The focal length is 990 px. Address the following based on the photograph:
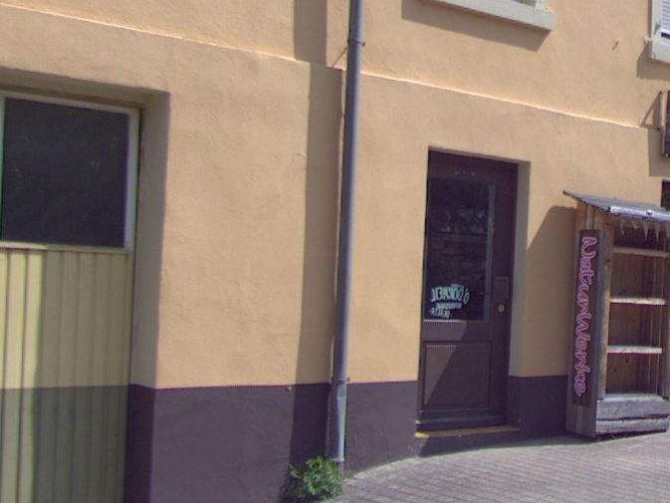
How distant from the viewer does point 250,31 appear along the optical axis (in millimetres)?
6835

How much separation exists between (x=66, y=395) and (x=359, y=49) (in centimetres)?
287

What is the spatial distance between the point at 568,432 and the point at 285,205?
9.98 feet

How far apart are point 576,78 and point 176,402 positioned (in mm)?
4117

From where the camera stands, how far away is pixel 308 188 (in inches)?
276

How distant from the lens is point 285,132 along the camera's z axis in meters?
6.92

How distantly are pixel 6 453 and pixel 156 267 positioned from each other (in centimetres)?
134

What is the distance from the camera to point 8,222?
643cm

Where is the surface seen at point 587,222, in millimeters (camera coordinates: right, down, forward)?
(2080, -236, 7977)

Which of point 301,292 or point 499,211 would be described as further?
point 499,211

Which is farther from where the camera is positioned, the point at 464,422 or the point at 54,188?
the point at 464,422

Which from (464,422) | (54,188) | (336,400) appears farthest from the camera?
(464,422)

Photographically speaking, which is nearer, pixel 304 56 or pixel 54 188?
pixel 54 188

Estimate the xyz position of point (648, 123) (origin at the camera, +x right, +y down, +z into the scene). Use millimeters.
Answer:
(2808, -1132, 8586)

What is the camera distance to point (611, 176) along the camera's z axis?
8.33 metres

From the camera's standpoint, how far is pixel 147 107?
266 inches

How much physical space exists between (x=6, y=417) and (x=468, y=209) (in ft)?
17.2

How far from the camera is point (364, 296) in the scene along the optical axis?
7.22 meters

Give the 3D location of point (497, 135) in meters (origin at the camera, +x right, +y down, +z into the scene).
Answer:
(1.27, -0.88, 7.74)

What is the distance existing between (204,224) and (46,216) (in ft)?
2.96

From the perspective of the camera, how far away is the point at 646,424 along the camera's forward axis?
7.94 meters

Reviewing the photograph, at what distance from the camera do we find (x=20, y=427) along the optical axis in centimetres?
646

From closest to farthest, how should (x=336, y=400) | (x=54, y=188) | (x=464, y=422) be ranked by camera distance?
(x=54, y=188) → (x=336, y=400) → (x=464, y=422)
